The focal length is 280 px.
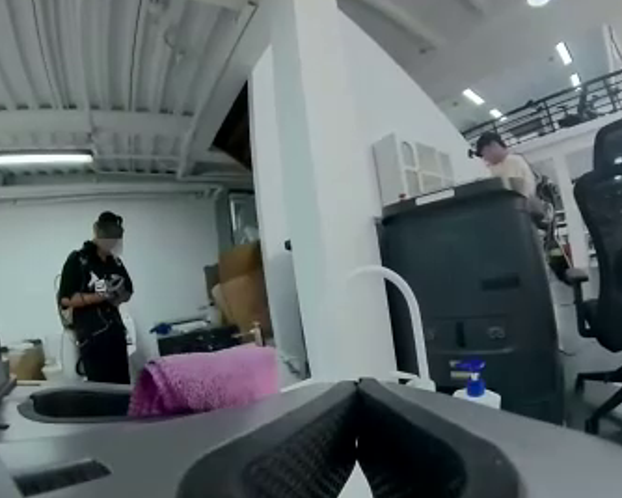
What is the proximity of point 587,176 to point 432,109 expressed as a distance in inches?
113.29

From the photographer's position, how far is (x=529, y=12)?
11.033 ft

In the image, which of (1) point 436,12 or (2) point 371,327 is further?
(1) point 436,12

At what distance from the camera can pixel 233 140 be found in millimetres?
3158

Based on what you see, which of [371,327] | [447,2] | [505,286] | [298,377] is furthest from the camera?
[447,2]

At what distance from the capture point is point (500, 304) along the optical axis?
0.74 m

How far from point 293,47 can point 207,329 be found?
169.6 centimetres

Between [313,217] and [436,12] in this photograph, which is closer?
[313,217]

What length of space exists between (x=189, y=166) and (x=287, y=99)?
9.797 feet

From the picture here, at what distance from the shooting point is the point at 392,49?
462.4 centimetres

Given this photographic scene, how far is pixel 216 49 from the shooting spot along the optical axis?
1903mm

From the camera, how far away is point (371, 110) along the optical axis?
241.3 centimetres

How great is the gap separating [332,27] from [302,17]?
0.15 meters

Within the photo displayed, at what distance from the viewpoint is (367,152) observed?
7.654 ft

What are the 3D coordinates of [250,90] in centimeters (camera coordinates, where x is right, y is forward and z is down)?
(-47.9, 195.8, -118.1)

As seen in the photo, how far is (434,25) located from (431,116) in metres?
3.78

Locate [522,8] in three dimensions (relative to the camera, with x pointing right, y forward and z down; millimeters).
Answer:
(3867, 3430, -4659)

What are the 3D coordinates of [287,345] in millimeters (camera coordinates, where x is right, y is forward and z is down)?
(-158, 1777, 622)

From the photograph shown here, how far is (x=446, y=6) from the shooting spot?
162.64 inches

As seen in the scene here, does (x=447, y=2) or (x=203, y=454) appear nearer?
(x=203, y=454)

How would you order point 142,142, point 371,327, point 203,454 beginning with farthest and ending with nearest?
point 142,142 → point 371,327 → point 203,454

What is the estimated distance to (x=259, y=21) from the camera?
1.47 m

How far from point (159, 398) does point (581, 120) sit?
6.47 metres
